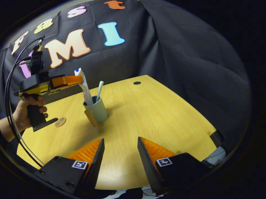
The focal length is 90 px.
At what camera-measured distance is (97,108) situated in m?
0.296

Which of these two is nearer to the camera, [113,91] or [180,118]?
[180,118]

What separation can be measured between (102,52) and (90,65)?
6.18 inches

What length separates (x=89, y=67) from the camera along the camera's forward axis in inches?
23.17

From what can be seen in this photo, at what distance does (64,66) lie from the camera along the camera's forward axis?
49.8cm

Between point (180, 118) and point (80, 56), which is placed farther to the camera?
point (80, 56)

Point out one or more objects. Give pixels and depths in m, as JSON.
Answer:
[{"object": "grey-green cup", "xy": [97, 110], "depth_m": 0.298}, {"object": "white toothpaste tube", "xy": [86, 90], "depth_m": 0.245}, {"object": "coaster", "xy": [60, 121], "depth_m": 0.341}, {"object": "desk", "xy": [157, 110], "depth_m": 0.349}, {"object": "toothbrush", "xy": [99, 87], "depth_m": 0.318}]

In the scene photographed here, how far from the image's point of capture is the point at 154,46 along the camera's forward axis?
2.266 feet

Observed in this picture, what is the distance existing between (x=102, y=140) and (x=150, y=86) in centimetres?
48.7

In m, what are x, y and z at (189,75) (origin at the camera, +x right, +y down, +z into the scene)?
(0.502, -0.236, 0.637)

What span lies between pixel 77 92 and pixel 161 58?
88.3 cm

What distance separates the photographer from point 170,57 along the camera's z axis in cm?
69.5

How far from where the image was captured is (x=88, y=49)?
0.509 metres

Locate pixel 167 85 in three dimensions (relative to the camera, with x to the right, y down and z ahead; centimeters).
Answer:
(41.3, -17.8, 97.5)

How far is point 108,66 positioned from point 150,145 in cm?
68.8

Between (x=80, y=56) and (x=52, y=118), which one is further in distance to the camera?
(x=80, y=56)

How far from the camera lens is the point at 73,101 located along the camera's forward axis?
0.538 meters

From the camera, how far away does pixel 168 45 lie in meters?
0.621
